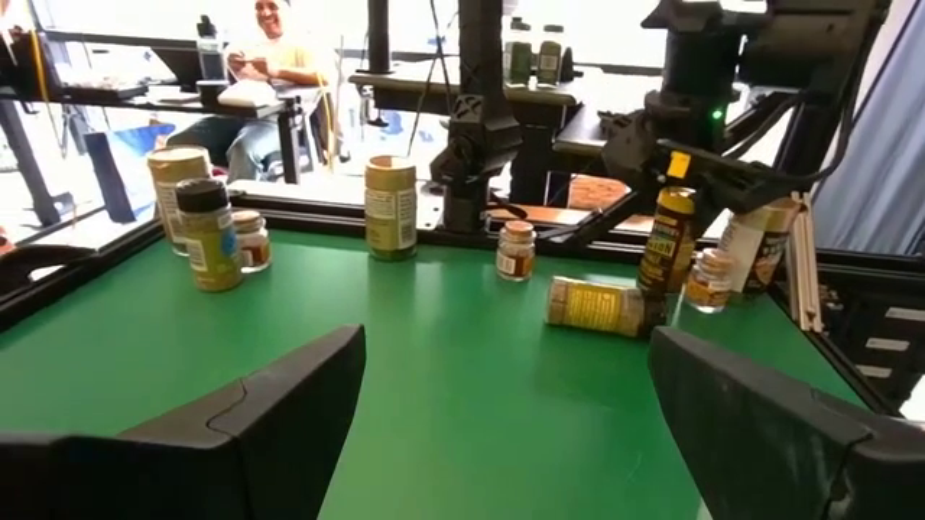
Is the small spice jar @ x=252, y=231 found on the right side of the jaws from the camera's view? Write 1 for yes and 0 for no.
0

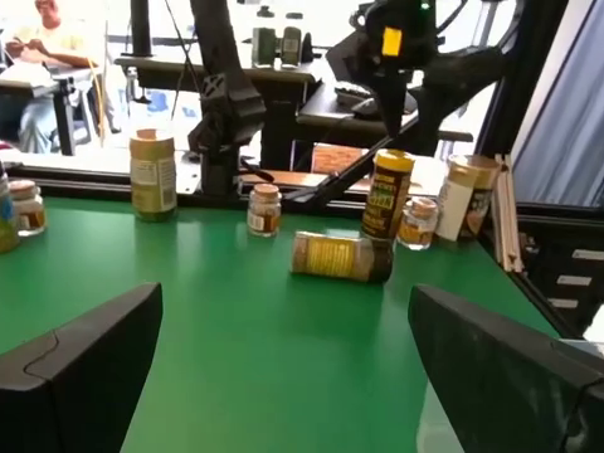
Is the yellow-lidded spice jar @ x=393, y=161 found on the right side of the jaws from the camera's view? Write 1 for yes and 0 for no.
1

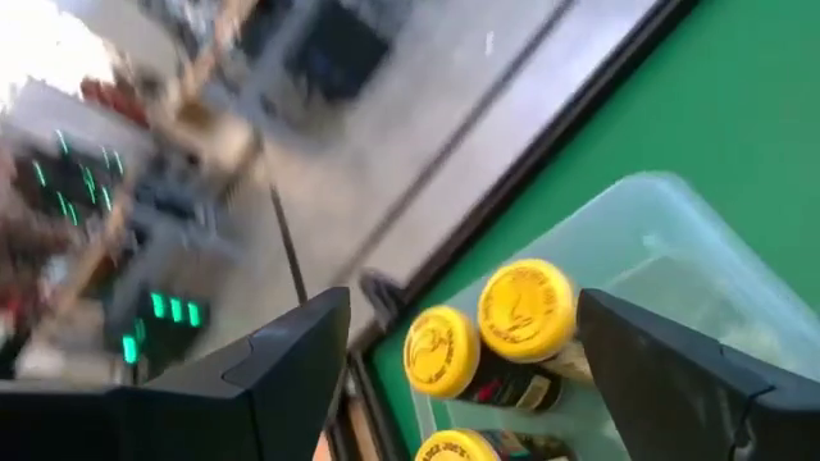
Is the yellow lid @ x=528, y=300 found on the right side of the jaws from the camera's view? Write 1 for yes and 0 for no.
1

